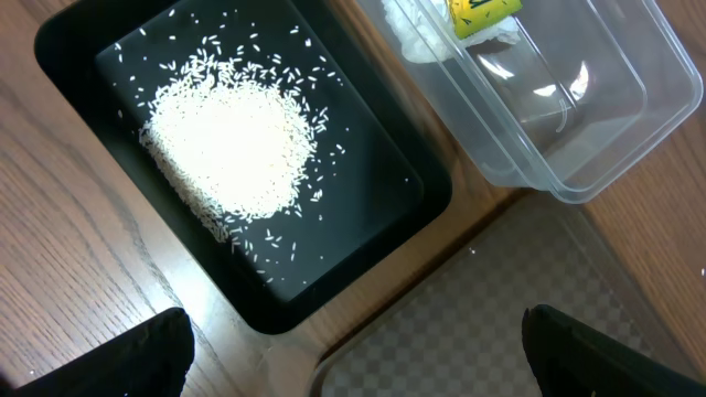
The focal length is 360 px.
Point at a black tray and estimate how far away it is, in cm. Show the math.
Position in the image: (388, 189)
Edges: (145, 196), (346, 35)
Span in pixels = sqrt((346 - 145)^2 + (196 - 35)^2) = 258 px
Real span: about 20.4 cm
Depth = focal length * real span / span in pixels = 360 * 20.4 / 258 = 28.5 cm
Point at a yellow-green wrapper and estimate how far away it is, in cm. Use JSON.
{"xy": [471, 23], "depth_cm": 27.5}
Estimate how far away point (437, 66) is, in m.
0.26
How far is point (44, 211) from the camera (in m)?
0.27
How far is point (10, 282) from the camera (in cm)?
27.1
